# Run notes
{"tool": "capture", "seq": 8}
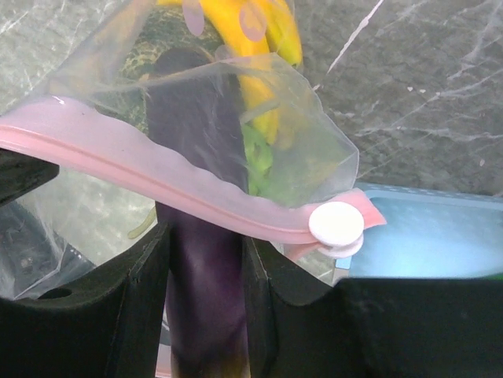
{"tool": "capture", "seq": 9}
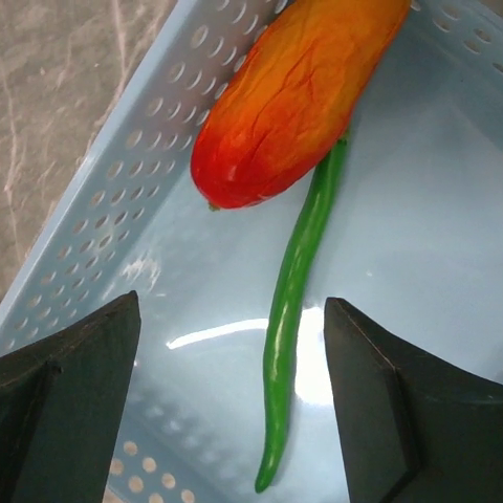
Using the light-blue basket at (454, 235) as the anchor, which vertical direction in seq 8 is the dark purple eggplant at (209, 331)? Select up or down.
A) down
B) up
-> A) down
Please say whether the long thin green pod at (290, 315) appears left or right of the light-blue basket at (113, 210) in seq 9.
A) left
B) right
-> B) right
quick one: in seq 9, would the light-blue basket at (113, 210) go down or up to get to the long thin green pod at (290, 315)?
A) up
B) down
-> B) down
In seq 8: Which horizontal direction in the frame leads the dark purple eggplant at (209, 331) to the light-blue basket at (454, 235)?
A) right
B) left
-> A) right
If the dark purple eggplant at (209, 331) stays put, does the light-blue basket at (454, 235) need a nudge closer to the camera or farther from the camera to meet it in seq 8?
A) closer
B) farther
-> A) closer
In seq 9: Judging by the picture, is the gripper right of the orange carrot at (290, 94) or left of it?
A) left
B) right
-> A) left
